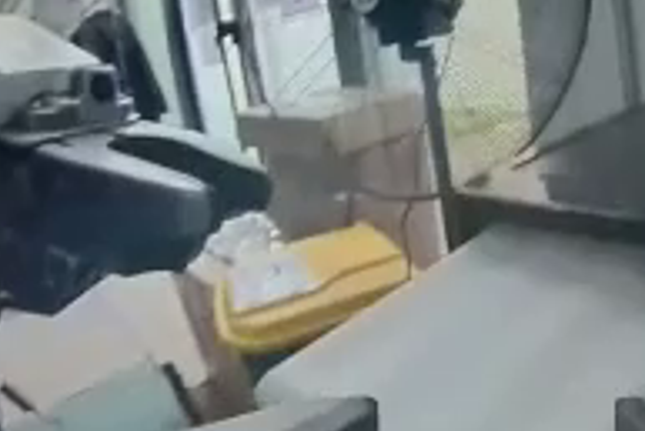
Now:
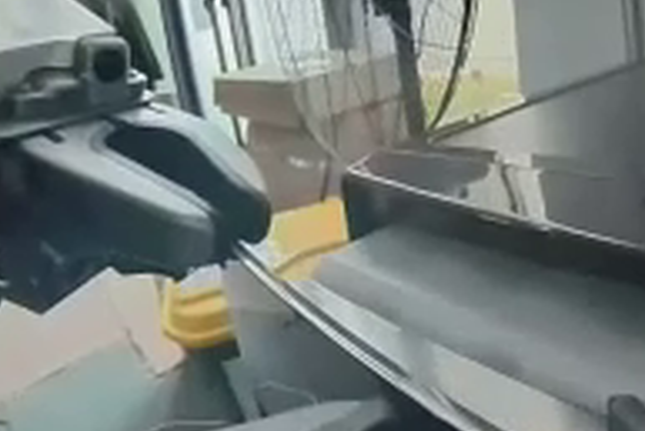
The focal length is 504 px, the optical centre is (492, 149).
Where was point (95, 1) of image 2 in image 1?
[103, 37]
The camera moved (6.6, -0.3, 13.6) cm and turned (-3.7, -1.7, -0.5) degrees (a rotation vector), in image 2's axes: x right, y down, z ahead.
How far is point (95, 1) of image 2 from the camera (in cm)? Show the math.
Match in image 1: (103, 37)
Lens distortion: too large to triangulate
Depth ≈ 240.0 cm
